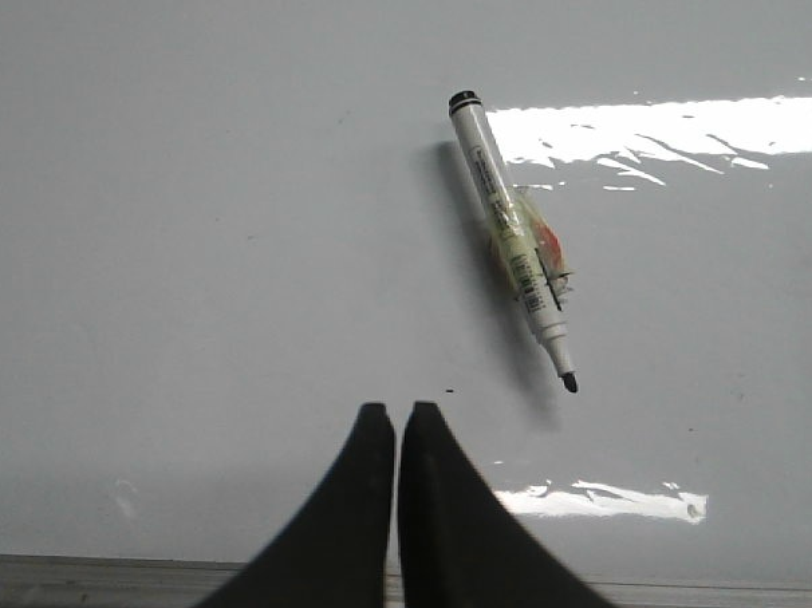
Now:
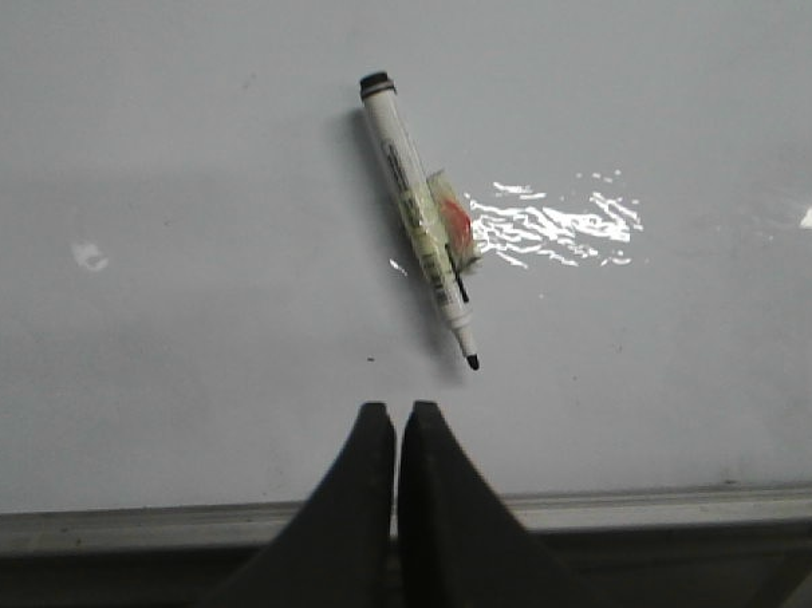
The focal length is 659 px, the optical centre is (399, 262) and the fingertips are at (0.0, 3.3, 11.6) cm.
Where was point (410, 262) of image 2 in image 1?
[495, 286]
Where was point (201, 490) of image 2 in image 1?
[238, 543]
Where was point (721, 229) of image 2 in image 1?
out of view
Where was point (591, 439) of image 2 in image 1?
[720, 510]
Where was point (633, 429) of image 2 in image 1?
[770, 500]
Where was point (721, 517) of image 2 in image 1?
out of view
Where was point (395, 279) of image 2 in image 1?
[479, 304]
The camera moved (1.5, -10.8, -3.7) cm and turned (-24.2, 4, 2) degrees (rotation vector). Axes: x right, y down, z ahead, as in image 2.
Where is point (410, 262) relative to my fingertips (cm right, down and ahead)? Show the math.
Match in image 1: (495, 286)
Lens distortion: small
With the camera's turn undone = (495, 286) rotated by (24.2, -4, -2) degrees = (449, -8)
Shift in y = -8 - 262 = -270 px
Pixels from centre = -8 - 262 = -270 px
Depth = (focal length * move down - pixels from centre * move ahead) / shift = (659 * (-10.8) - (-270) * (-3.7)) / (-270) = (-7117.2 - 999) / (-270) = -8116.2 / (-270) = 30.1 cm
Right of the camera = (x - centre x) * depth / focal length = (410 - 399) * 30.1 / 659 = 0.5 cm
Down from the camera = (y - centre y) * depth / focal length = (262 - 262) * 30.1 / 659 = 0.0 cm
From the fingertips = (right, down, depth) - fingertips = (0.5, 0.0, 30.1) - (0.0, 3.3, 11.6) = (0.5, -3.3, 18.5) cm
Is that point where the fingertips would close? no
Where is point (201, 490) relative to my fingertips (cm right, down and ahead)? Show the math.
Match in image 1: (238, 543)
Lens distortion: small
With the camera's turn undone = (238, 543) rotated by (24.2, -4, -2) degrees = (208, 257)
Shift in y = 257 - 490 = -233 px
Pixels from centre = 257 - 262 = -5 px
Depth = (focal length * move down - pixels from centre * move ahead) / shift = (659 * (-10.8) - (-5) * (-3.7)) / (-233) = (-7117.2 - 18.5) / (-233) = -7135.7 / (-233) = 30.6 cm
Right of the camera = (x - centre x) * depth / focal length = (201 - 399) * 30.6 / 659 = -9.2 cm
Down from the camera = (y - centre y) * depth / focal length = (490 - 262) * 30.6 / 659 = 10.6 cm
From the fingertips = (right, down, depth) - fingertips = (-9.2, 10.6, 30.6) - (0.0, 3.3, 11.6) = (-9.2, 7.3, 19.0) cm
Is that point where the fingertips would close? no
